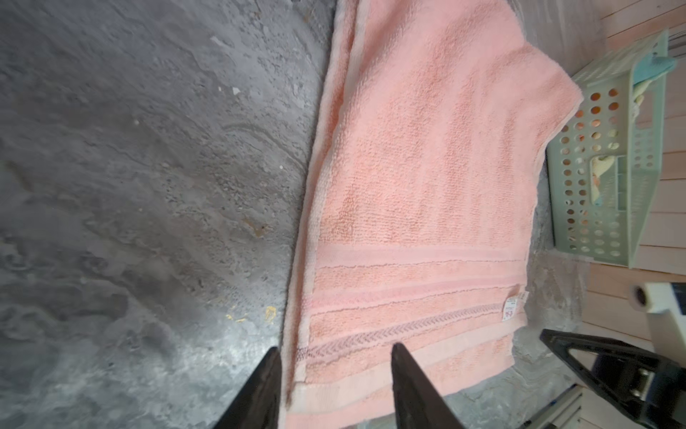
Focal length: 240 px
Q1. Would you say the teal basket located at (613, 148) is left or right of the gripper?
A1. Right.

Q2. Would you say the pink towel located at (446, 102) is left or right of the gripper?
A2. Right.

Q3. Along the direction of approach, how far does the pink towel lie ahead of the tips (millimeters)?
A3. About 146 mm.

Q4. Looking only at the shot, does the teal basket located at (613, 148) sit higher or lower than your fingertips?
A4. Higher.

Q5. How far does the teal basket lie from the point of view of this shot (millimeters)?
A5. About 295 mm.

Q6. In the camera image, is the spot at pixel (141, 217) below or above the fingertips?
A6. Above.

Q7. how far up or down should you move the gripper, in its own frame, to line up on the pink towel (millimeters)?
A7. Up 81 mm.

